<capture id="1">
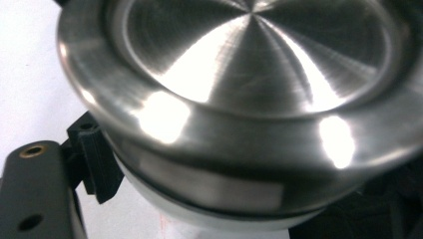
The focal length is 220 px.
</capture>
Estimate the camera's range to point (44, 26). 32.1 centimeters
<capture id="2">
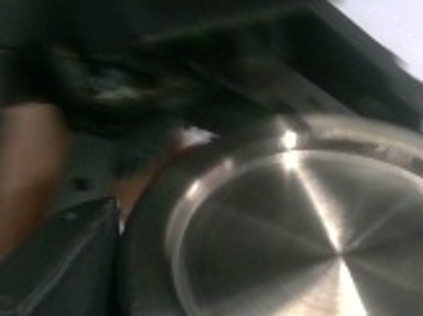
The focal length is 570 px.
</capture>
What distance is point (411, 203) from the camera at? 9.1 centimeters
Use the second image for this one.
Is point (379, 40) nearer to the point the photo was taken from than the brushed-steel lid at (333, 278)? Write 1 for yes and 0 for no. 0
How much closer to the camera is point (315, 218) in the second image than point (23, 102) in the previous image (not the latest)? 15.1 centimeters
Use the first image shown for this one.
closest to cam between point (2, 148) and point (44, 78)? point (2, 148)
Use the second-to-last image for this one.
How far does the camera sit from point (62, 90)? 25.6 centimeters
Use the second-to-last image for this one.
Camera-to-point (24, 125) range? 22.5 centimeters
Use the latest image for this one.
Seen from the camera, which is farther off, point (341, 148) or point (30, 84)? point (30, 84)
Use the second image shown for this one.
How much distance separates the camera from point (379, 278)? 8.1 centimeters
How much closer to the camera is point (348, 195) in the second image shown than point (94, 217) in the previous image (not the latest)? 9.0 centimeters
